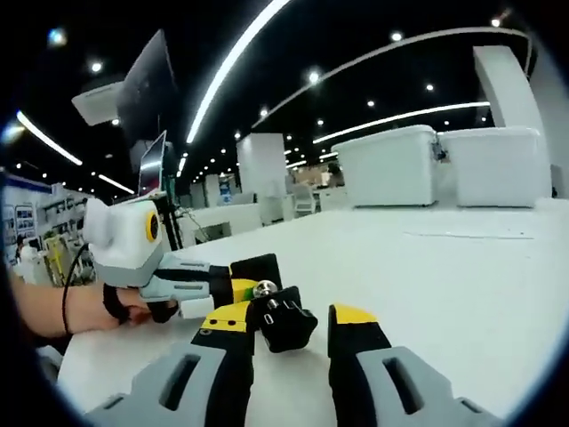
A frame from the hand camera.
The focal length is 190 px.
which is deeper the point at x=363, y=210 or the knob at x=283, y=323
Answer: The point at x=363, y=210 is further away.
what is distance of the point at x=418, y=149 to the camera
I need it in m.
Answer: The point at x=418, y=149 sits about 0.490 meters away.
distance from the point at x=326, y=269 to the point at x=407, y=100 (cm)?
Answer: approx 489.1 centimeters
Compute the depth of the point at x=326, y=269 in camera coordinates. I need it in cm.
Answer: Close to 25.9 centimeters.
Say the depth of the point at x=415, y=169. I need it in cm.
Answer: That's 52.5 centimeters.
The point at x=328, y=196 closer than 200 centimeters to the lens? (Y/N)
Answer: N
